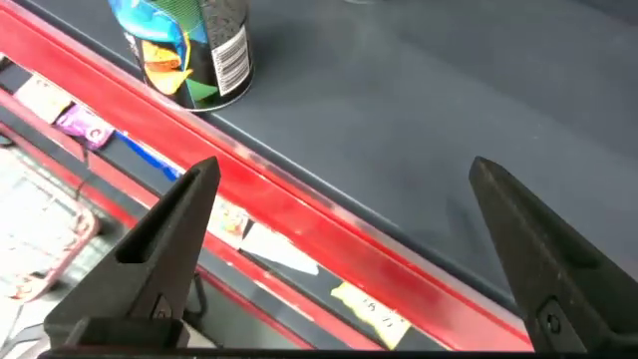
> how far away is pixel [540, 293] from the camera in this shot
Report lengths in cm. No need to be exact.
Pixel [540, 293] sits about 8 cm away.
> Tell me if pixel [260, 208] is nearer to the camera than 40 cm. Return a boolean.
True
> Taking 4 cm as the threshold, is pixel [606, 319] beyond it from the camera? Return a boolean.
True
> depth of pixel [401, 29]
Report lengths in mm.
Around 250 mm.
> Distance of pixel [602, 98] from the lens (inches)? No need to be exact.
About 10 in.
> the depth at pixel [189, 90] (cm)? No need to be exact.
Roughly 18 cm from the viewpoint.
